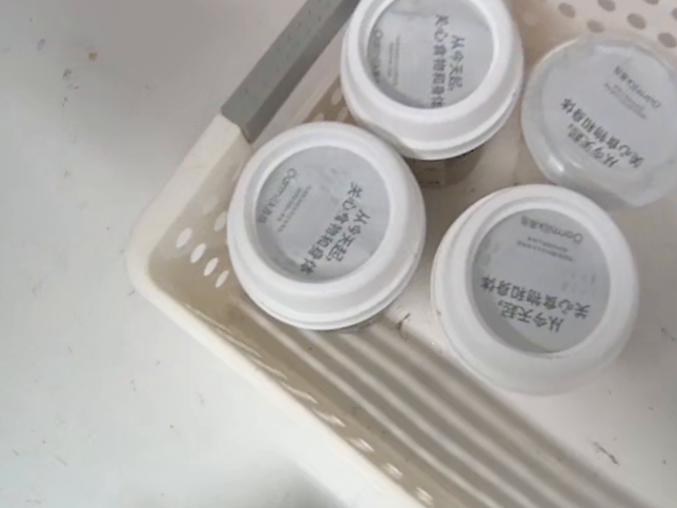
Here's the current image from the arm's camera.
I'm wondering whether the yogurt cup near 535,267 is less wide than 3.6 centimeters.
no
